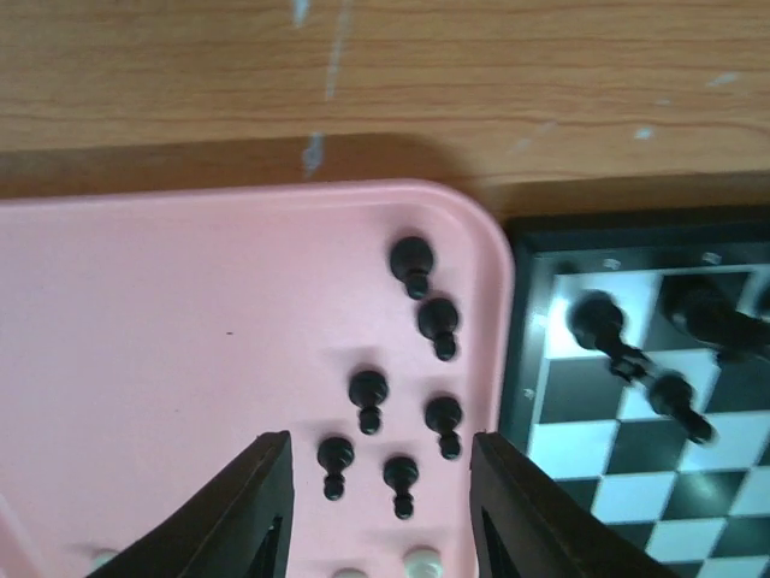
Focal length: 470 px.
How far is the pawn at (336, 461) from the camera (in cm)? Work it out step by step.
Actual span: about 2.4 cm
Opposite edges: (336, 437), (336, 500)
Span in the image = 500 - 437 = 63 px
Depth = focal length * actual span / span in the image = 470 * 2.4 / 63 = 17.9 cm
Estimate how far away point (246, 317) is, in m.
0.166
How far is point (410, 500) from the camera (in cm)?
18.9
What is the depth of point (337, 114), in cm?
13.7
